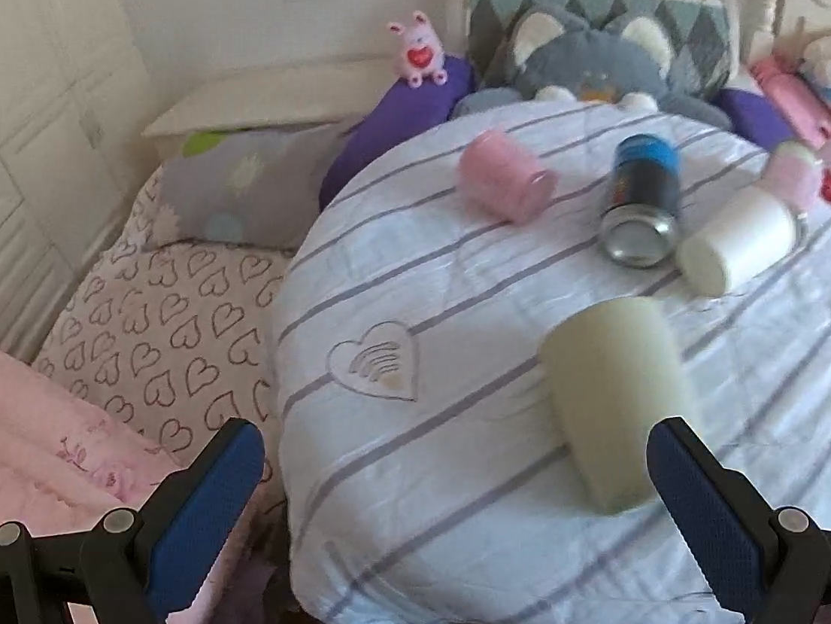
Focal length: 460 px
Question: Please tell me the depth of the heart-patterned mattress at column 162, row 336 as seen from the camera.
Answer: ~921 mm

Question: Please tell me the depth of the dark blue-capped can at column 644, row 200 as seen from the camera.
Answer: ~323 mm

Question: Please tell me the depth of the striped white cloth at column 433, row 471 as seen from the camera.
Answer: ~259 mm

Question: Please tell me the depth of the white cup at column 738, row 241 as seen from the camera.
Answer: ~295 mm

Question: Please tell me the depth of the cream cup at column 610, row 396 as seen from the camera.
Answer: ~226 mm

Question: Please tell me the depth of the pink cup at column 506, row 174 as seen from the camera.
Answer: ~369 mm

